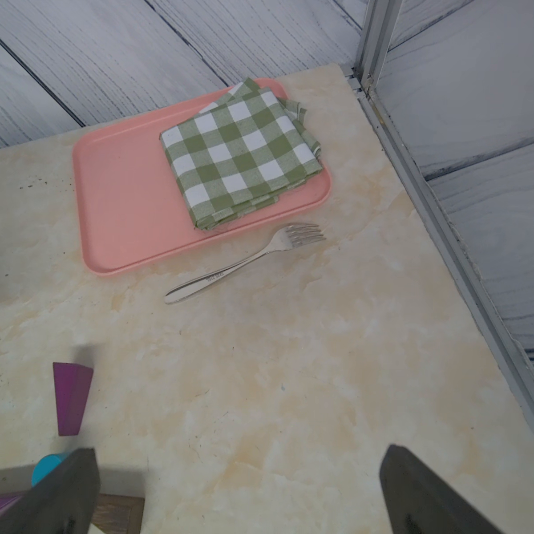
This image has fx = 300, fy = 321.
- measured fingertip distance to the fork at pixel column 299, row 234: 27.1 cm
